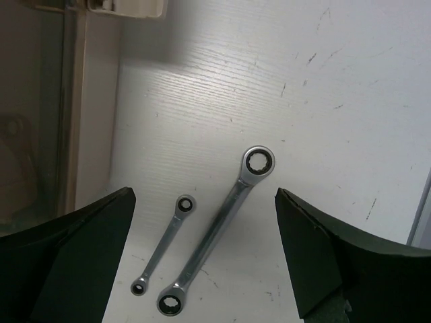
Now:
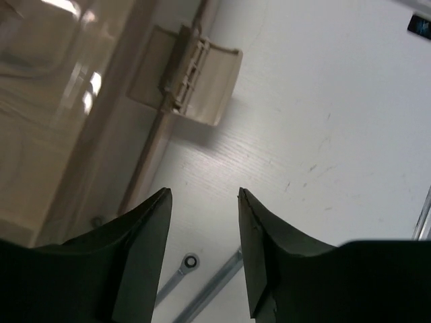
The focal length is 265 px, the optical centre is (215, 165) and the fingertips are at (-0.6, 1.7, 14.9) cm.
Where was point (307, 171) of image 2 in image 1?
[305, 63]
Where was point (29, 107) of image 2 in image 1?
out of view
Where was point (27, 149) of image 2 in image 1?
out of view
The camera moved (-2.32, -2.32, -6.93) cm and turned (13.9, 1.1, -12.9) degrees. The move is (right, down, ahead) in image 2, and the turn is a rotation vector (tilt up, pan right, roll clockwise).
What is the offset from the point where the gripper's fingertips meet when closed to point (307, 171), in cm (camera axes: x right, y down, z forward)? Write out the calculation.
Match in image 1: (305, 63)
Lens distortion: small
Without the rotation = (305, 63) rotated by (-13.9, -1.1, 12.9) degrees = (307, 152)
Disparity in y = 152 - 171 = -19 px
Pixels from centre = 152 - 165 = -13 px
Depth = (focal length × move down - pixels from centre × move ahead) / disparity = (265 × (-2.32) - (-13) × (-6.93)) / (-19) = (-614.8 - 90.09) / (-19) = -704.89 / (-19) = 37.1 cm
Right of the camera = (x - centre x) × depth / focal length = (307 - 215) × 37.1 / 265 = 12.9 cm
Down from the camera = (y - centre y) × depth / focal length = (171 - 165) × 37.1 / 265 = 0.8 cm
Offset = (right, down, depth) - fingertips = (12.9, 0.8, 37.1) - (-0.6, 1.7, 14.9) = (13.5, -0.9, 22.2) cm
Between the fingers? no
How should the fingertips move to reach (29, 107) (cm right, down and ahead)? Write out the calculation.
Match in image 1: out of view, so can't triangulate
Depth by eye ≈ 16.3 cm
Right of the camera ≈ -11.7 cm
Down from the camera ≈ -3.6 cm
Offset = (right, down, depth) - fingertips = (-11.7, -3.6, 16.3) - (-0.6, 1.7, 14.9) = (-11.1, -5.3, 1.4) cm
Between the fingers? no
